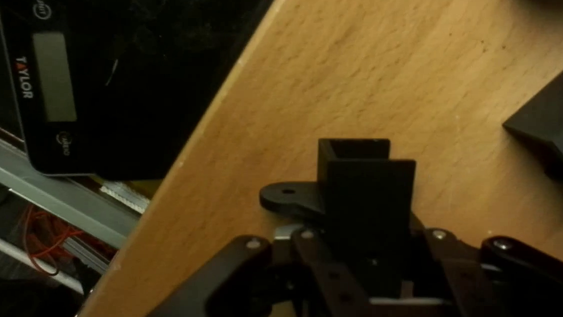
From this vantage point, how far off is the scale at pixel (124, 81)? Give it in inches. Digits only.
10.6
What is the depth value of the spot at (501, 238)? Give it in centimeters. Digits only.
12.3
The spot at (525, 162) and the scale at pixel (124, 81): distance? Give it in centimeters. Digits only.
25.4
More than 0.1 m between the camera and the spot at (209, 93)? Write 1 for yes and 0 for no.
1
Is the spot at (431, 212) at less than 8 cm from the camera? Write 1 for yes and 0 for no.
0
